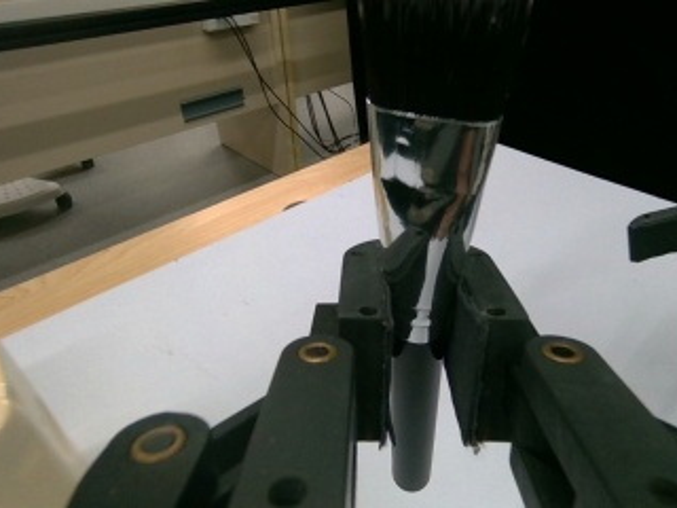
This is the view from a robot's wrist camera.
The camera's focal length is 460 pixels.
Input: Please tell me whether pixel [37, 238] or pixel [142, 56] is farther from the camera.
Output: pixel [37, 238]
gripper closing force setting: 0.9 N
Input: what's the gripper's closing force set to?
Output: 0.9 N
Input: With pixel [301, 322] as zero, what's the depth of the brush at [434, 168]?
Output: -26.7 centimeters
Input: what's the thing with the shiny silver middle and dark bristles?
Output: a brush
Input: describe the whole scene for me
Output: A black gripper holds a brush upright, bristles up, above a white surface with a wooden edge. Behind it are beige furniture panels, some loose cables and a grey floor. Part of a pale, blurry object shows at the left edge.
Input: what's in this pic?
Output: A black robot gripper is holding a brush with dark bristles and a shiny metal ferrule over a white tabletop.
